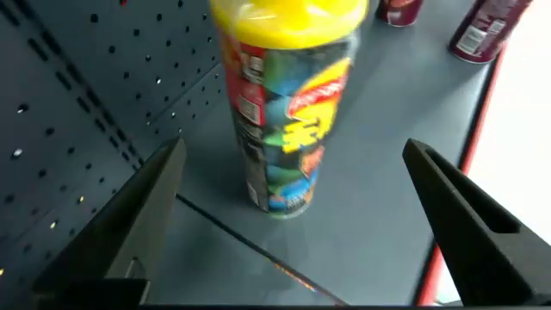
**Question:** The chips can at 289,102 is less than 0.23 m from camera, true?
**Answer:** yes

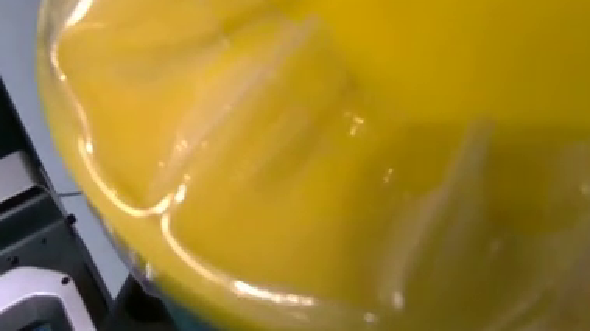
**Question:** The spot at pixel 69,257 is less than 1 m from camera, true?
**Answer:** yes

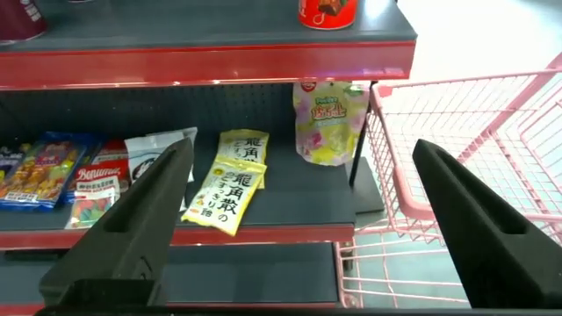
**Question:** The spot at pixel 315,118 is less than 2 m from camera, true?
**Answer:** yes

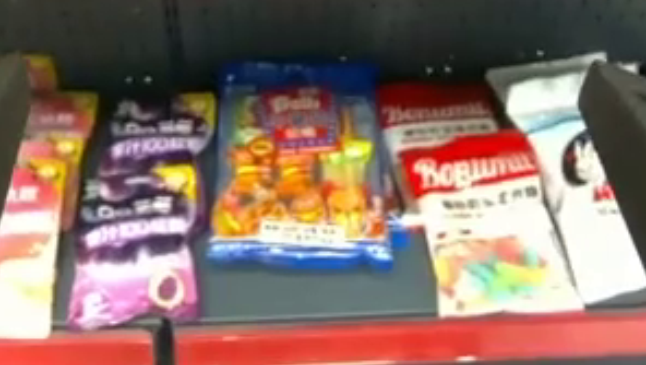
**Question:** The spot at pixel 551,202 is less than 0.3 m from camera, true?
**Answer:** no

